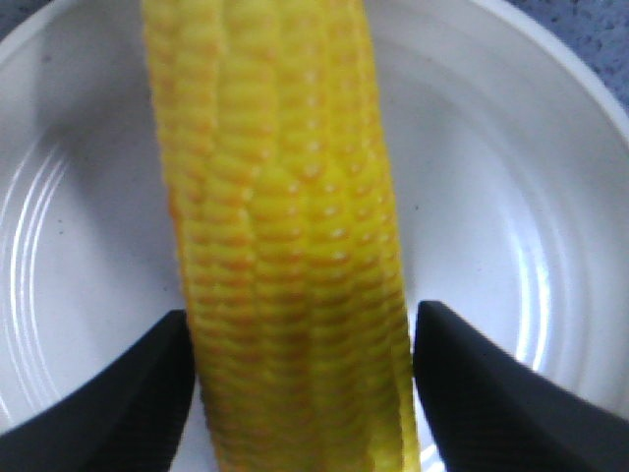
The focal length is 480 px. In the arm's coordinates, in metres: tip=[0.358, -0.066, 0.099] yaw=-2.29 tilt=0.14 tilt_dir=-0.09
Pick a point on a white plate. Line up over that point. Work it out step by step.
White plate: pixel (511, 197)
Going straight down, the gripper lands at: (302, 341)
Offset right in the picture ≈ 0.049 m
Offset up in the picture ≈ 0.036 m
Picture right, in the arm's axes = (cos(yaw), sin(yaw)) = (cos(-2.29), sin(-2.29)) = (-0.659, -0.752)
Picture up, in the arm's axes = (-sin(yaw), cos(yaw)) = (0.752, -0.659)
Move = offset right * picture right + offset up * picture up = 0.049 * (-0.659, -0.752) + 0.036 * (0.752, -0.659) = (-0.005, -0.061) m
Target = tip + move = (0.358, -0.066) + (-0.005, -0.061) = (0.353, -0.127) m
Length of the move = sqrt((-0.005)^2 + (-0.061)^2) = 0.061 m
Lined up to begin with (within 0.02 m)? 0.061 >= 0.02, so no
